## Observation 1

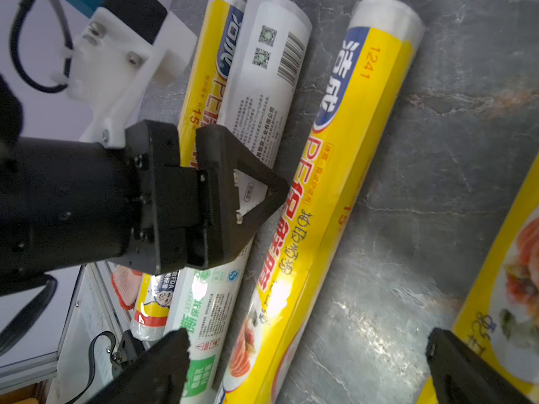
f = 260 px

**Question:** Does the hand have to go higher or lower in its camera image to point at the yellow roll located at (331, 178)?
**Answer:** The answer is up.

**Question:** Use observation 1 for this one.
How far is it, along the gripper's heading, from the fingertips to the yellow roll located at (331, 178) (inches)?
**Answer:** Roughly 3 inches ahead of the tips.

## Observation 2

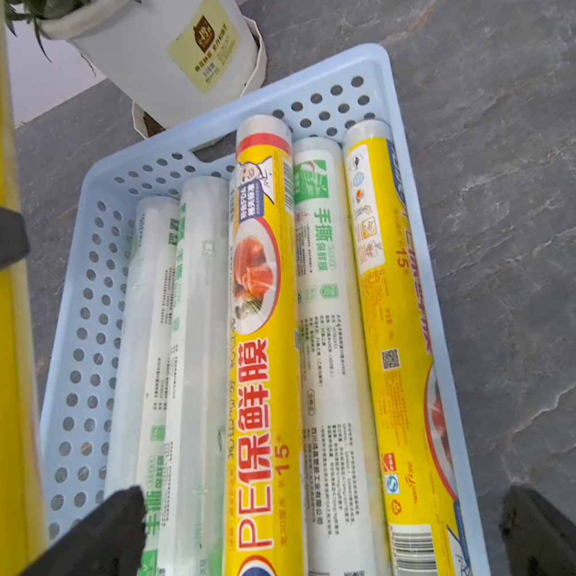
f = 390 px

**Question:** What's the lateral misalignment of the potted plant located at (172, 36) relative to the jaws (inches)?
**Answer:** About 5 inches left.

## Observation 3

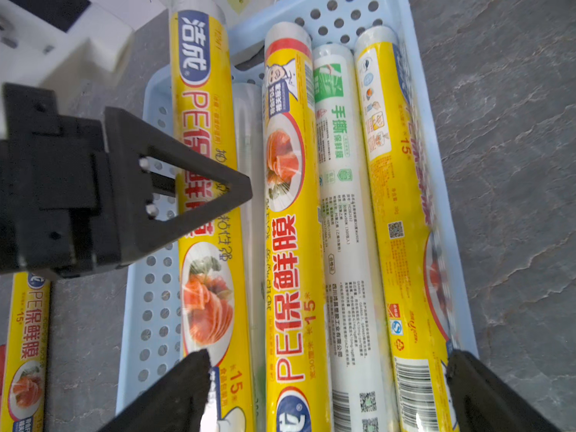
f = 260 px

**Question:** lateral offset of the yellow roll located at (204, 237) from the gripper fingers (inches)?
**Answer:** Maybe 3 inches left.

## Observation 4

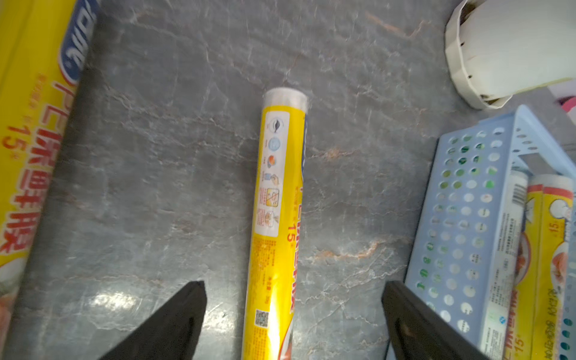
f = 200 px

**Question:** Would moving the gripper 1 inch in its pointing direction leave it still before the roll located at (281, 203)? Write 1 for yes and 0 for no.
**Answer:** 1

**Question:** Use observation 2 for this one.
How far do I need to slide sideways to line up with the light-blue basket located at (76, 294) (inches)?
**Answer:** 7 inches left, roughly.

